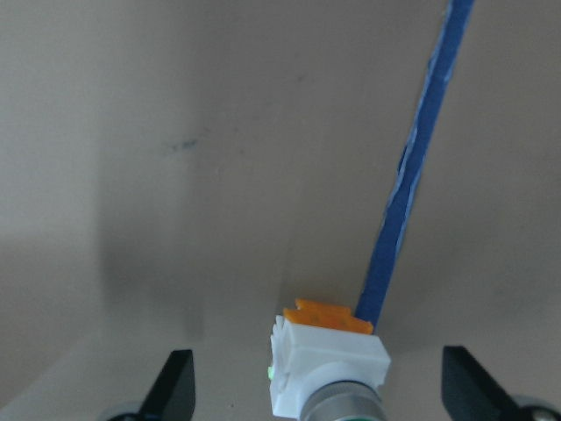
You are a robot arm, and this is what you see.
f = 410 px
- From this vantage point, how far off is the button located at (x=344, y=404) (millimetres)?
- About 128 mm from the camera.
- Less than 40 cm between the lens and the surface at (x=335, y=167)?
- Yes.
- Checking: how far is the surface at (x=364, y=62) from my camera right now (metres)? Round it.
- About 0.15 m from the camera.
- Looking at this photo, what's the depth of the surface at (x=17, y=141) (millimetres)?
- Approximately 141 mm.
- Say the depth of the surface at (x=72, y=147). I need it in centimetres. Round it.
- Approximately 14 cm.
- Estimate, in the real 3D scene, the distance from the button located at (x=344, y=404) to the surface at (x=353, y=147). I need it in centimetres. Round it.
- About 9 cm.
